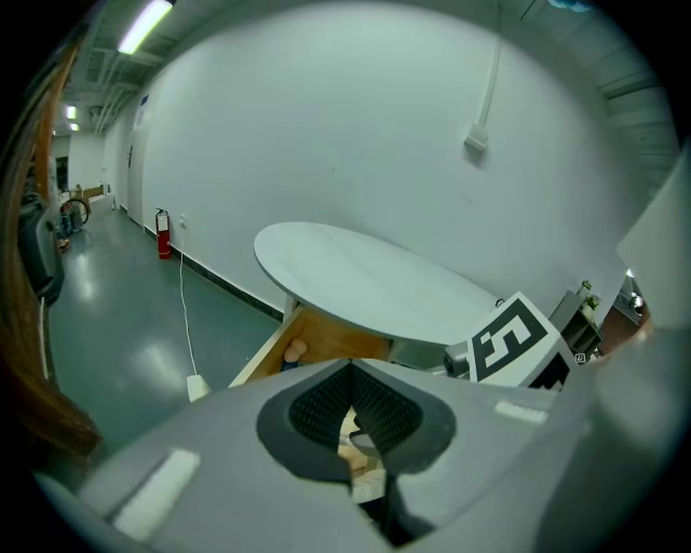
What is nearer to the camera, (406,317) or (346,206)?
(406,317)

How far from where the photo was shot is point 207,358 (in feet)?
2.266

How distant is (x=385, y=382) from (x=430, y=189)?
73.0 centimetres

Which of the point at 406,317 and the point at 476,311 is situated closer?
the point at 406,317

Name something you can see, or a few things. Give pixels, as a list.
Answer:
- fire extinguisher (164,231)

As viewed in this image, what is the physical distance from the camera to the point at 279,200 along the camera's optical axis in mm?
736

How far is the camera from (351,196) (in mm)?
660

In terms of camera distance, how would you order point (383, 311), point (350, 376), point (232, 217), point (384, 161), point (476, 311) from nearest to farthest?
point (350, 376) → point (383, 311) → point (476, 311) → point (384, 161) → point (232, 217)

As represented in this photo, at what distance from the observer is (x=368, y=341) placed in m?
0.408

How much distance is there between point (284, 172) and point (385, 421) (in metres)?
0.904

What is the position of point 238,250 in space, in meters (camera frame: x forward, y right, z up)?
(0.922, -0.697, 0.187)

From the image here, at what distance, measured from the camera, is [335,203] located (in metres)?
0.688

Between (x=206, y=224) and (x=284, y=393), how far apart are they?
4.424ft

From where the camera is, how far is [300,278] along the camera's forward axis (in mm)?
230

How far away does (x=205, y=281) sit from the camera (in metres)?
1.074

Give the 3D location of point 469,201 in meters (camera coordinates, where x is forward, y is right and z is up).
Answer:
(0.551, 0.514, 0.328)

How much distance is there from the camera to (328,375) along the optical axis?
3.40 inches

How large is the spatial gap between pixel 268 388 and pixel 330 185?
2.487 feet
